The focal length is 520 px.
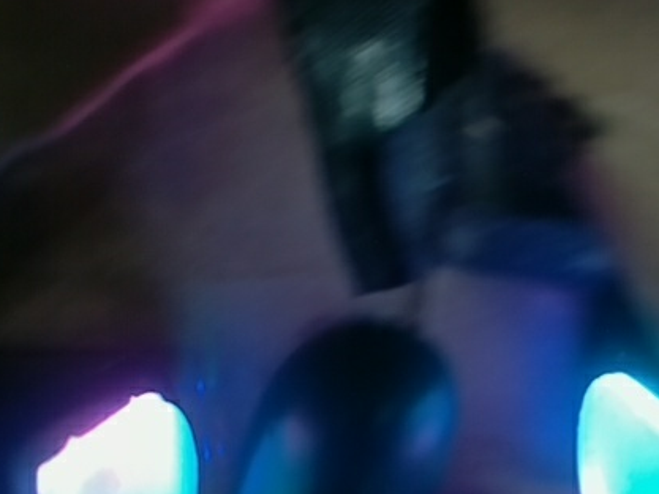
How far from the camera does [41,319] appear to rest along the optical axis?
0.080 metres

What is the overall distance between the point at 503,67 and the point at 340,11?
22 millimetres

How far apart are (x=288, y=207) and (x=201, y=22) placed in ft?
0.092

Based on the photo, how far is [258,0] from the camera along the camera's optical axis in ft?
0.221

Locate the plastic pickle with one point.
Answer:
(335,449)

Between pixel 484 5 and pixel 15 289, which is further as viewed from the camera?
pixel 15 289

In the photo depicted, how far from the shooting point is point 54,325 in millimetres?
80

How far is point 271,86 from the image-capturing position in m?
0.068

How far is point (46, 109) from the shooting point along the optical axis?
0.076 metres

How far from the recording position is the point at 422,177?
0.216ft

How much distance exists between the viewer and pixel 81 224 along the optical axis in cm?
7.7

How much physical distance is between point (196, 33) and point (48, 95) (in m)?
0.025

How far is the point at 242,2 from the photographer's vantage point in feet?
0.222

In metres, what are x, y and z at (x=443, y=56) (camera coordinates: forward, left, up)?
(0.063, -0.014, 0.024)

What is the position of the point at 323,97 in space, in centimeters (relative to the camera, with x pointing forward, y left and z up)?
(6.7, 0.1, 2.0)
